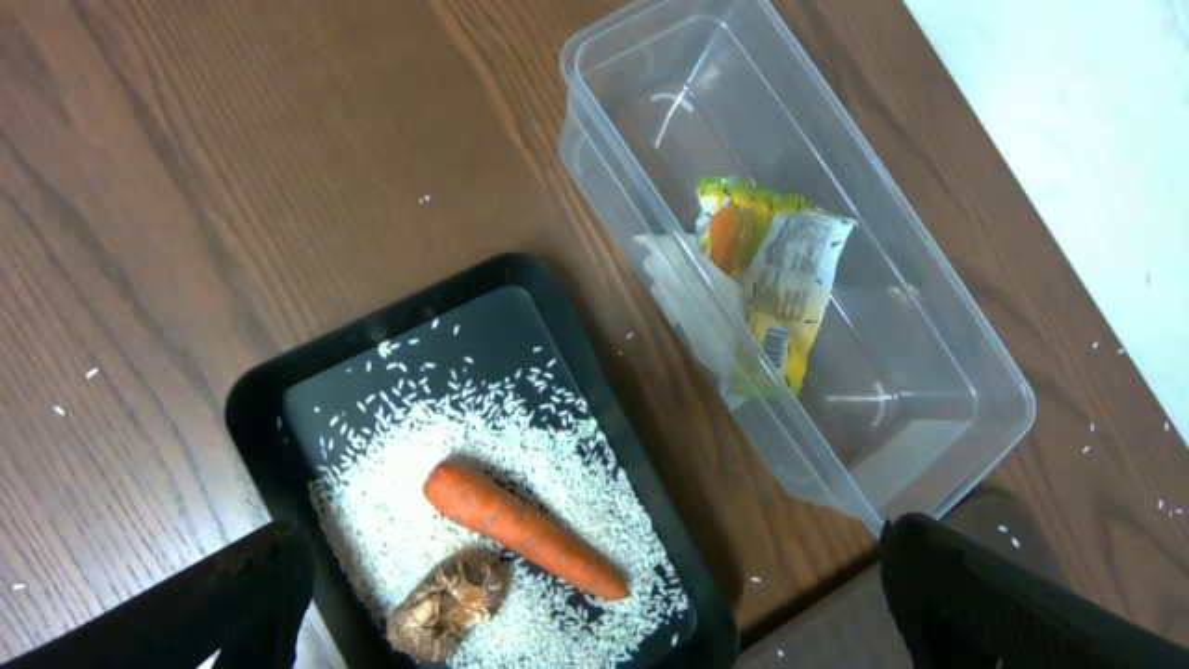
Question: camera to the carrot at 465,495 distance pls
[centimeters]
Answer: I'd say 33.2 centimeters.

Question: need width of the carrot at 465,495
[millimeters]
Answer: Maybe 25 millimeters.

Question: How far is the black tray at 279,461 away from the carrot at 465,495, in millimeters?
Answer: Somewhere around 106 millimeters.

